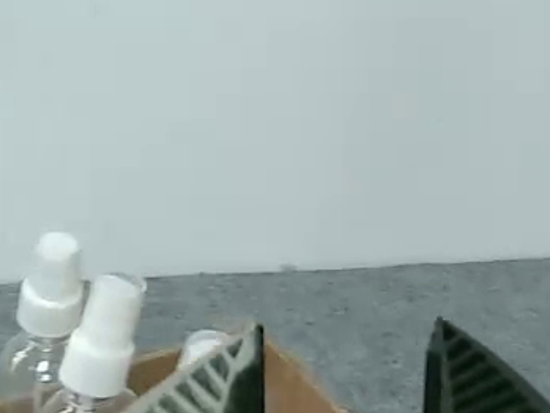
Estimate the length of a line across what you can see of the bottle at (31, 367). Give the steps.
True size ≈ 2.4 cm
Edges: (1, 359), (57, 375)
Size in pixels = √((57 − 1)² + (375 − 359)²) = 58 px
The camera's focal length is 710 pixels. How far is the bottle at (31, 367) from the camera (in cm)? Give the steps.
Depth = focal length × true size / size in pixels = 710 × 2.4 / 58 = 29.4 cm
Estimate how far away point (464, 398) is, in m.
0.111
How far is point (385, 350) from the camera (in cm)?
50.4
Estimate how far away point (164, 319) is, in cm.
49.6
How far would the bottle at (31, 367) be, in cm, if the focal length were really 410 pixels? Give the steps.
Depth = focal length × true size / size in pixels = 410 × 2.4 / 58 = 17.0 cm
